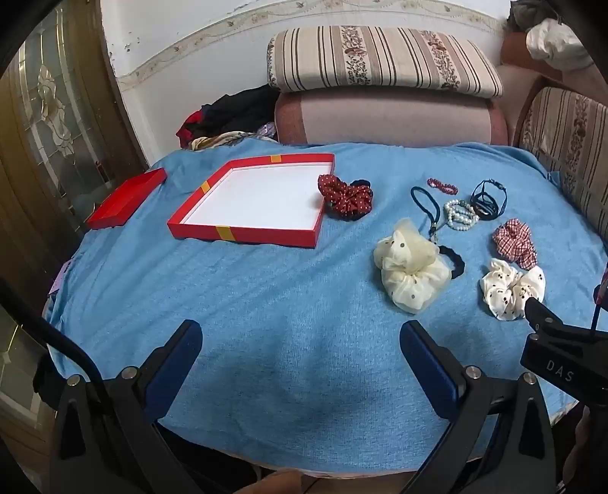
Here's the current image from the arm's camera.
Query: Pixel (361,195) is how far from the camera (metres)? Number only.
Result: 0.344
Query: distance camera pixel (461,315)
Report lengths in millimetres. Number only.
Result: 203
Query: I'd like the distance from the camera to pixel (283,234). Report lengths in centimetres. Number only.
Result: 30.9
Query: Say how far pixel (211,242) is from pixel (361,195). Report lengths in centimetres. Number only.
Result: 24.6
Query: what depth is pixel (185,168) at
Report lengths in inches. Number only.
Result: 24.5
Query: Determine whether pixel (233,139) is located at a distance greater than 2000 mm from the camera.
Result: nope
